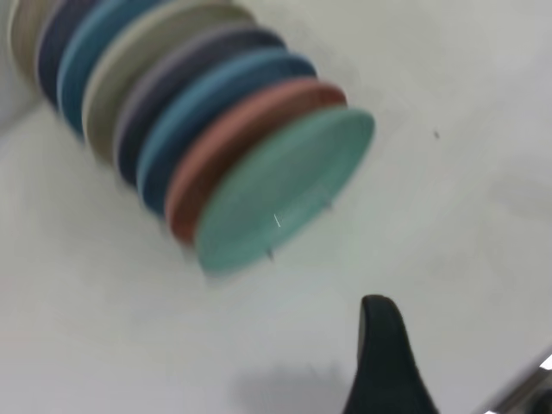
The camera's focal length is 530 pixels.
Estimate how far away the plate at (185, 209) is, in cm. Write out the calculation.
True span ≈ 16.2 cm
Opposite edges: (166, 216), (316, 80)
Span in pixels = √((316 - 166)² + (216 - 80)²) = 202 px
Depth = focal length × true span / span in pixels = 530 × 16.2 / 202 = 42.5 cm
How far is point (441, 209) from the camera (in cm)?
56.0
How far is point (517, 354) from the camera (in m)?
0.524
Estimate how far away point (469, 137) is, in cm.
57.8
